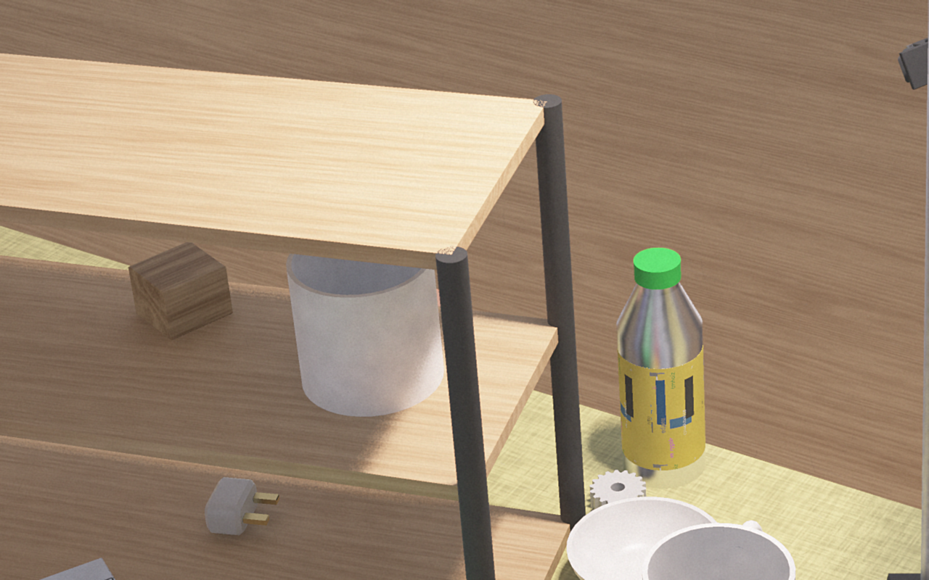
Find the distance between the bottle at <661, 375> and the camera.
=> Approx. 4.9 ft
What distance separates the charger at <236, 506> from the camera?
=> Approx. 4.9 ft
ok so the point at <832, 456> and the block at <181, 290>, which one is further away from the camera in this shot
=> The point at <832, 456>
